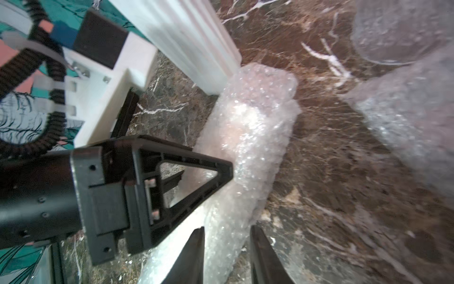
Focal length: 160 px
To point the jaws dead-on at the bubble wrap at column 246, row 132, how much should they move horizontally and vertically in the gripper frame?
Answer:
0.018 m to the right, 0.034 m up
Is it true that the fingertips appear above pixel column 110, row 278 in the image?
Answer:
yes
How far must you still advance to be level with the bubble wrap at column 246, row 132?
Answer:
0.068 m
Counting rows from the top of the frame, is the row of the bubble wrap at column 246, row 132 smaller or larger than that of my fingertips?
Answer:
smaller
